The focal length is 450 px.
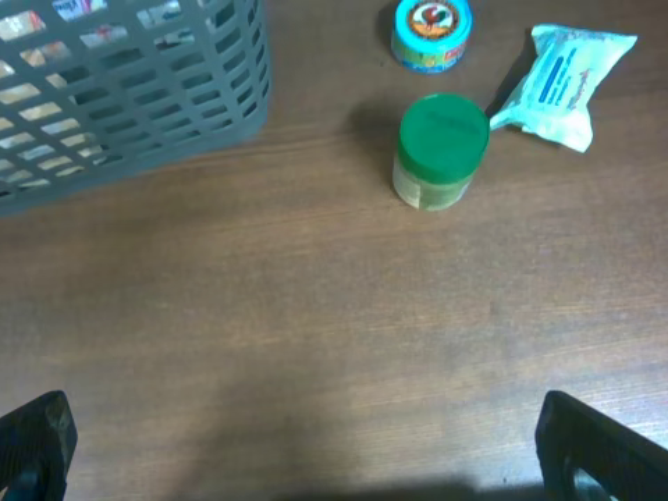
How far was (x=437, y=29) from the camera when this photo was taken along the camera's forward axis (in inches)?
16.87

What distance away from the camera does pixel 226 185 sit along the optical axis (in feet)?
1.417

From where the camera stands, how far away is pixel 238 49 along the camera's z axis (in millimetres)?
318

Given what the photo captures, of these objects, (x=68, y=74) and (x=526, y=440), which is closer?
(x=68, y=74)

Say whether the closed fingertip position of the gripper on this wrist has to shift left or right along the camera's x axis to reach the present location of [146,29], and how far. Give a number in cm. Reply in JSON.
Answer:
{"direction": "left", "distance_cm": 10.7}

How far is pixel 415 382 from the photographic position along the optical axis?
0.372m

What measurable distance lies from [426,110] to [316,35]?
0.651ft

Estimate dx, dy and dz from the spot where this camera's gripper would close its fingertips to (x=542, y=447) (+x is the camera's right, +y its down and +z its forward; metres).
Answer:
(0.049, 0.006, 0.001)

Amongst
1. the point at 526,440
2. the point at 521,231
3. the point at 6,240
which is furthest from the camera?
the point at 6,240

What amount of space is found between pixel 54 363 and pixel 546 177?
475 mm

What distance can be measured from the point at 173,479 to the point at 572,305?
358 millimetres

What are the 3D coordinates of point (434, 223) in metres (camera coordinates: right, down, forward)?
(0.089, -0.024, 0.409)

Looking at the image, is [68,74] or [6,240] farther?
[6,240]

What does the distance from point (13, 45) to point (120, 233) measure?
0.689 ft

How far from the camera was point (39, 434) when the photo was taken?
0.079 meters

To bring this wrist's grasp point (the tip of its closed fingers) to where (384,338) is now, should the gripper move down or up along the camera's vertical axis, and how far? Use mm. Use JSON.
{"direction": "down", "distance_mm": 40}

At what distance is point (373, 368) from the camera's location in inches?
14.86

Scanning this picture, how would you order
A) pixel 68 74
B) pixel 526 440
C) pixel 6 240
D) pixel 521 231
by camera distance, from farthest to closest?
pixel 6 240
pixel 521 231
pixel 526 440
pixel 68 74

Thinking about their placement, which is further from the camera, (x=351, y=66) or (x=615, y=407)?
(x=351, y=66)

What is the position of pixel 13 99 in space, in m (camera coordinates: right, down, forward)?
(-0.217, -0.102, 0.291)

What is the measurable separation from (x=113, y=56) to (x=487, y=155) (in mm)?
320

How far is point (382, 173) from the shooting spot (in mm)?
426

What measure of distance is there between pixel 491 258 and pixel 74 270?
15.16 inches

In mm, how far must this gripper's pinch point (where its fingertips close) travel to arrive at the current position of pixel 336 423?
292

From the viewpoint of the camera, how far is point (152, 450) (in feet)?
1.209

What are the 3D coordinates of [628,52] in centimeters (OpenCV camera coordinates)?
(28.2, -19.1, 44.7)

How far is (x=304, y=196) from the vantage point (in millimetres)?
424
